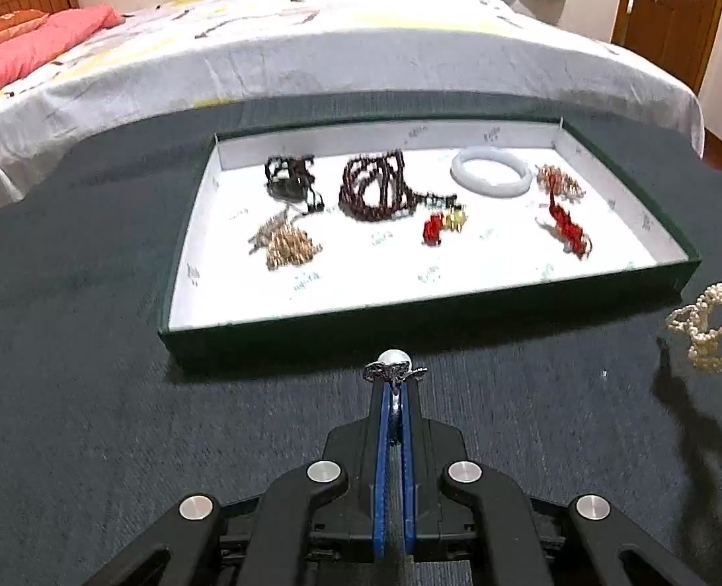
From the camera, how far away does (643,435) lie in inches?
6.28

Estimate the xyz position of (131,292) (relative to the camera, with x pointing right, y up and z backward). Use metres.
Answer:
(-0.149, 0.000, -0.233)

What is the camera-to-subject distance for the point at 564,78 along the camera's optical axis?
0.485 meters

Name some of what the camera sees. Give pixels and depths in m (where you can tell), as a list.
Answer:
- bed (297, 43): 0.475 m
- pearl ring (393, 366)
- shallow green tray (429, 320): 0.190 m
- white bangle (490, 170)

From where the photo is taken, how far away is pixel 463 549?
64 millimetres

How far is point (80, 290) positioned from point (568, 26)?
2254 mm

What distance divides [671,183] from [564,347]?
1.023 feet

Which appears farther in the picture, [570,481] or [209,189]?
[209,189]

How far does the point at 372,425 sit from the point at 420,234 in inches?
7.24

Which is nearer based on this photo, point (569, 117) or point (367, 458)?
point (367, 458)

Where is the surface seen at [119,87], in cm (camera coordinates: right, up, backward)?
(-37.7, 31.0, -48.6)

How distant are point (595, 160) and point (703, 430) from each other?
0.243 metres

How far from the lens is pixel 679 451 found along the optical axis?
0.492 ft

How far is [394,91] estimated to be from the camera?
48.6 centimetres

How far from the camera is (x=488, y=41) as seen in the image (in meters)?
0.466

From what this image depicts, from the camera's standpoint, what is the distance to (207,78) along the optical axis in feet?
1.612

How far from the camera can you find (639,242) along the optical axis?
259mm

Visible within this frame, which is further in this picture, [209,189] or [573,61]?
[573,61]
